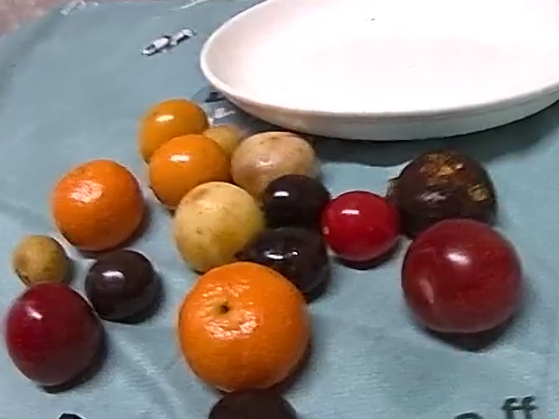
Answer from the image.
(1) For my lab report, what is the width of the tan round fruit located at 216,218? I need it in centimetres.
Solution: About 3.7 cm across.
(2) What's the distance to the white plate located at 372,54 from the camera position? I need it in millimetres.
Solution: About 370 mm from the camera.
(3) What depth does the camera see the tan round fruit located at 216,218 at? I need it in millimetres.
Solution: 216 mm, roughly.
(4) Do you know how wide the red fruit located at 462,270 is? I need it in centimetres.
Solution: Something like 4.0 cm.
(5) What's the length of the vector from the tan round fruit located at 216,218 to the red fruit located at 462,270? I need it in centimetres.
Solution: 9.9 cm or so.
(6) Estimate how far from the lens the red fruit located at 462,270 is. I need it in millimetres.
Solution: It's about 174 mm away.
